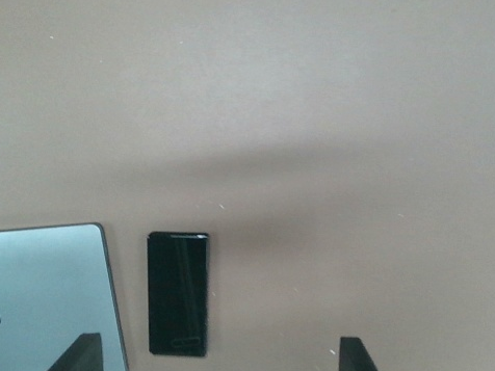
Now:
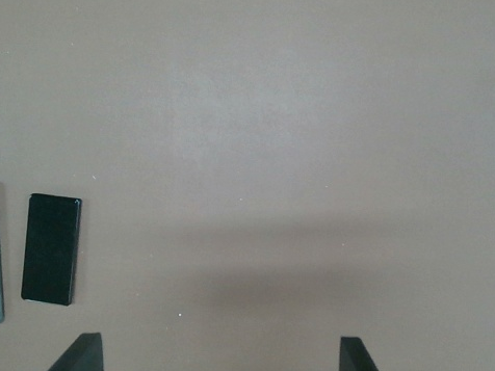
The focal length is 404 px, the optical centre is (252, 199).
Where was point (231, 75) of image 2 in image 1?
[385, 66]
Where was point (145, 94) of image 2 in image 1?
[278, 99]
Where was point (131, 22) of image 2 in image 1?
[255, 9]
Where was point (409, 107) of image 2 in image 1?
out of view
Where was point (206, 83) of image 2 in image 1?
[354, 79]
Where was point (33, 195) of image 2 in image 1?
[151, 235]
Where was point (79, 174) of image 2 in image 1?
[203, 204]
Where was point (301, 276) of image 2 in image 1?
[472, 298]
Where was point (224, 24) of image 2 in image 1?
[373, 1]
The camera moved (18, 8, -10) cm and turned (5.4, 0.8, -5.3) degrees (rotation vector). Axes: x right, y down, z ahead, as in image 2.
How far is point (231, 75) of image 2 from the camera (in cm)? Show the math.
Same point in image 1: (385, 66)
Lens distortion: small
Corrected for the turn = (385, 66) rotated by (-5.4, -0.8, 5.3) degrees = (385, 120)
Parallax in x = 385 - 231 = 154 px
Pixels from centre = 385 - 252 = 133 px
Depth = (focal length * move right - pixels from centre * move ahead) / parallax = (404 * 18 - 133 * (-10)) / 154 = (7272 - (-1330)) / 154 = 8602 / 154 = 55.9 cm
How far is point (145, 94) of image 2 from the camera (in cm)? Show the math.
Same point in image 1: (278, 99)
Lens distortion: small
Corrected for the turn = (278, 99) rotated by (-5.4, -0.8, 5.3) degrees = (279, 141)
Parallax in x = 279 - 145 = 134 px
Pixels from centre = 279 - 252 = 27 px
Depth = (focal length * move right - pixels from centre * move ahead) / parallax = (404 * 18 - 27 * (-10)) / 134 = (7272 - (-270)) / 134 = 7542 / 134 = 56.3 cm
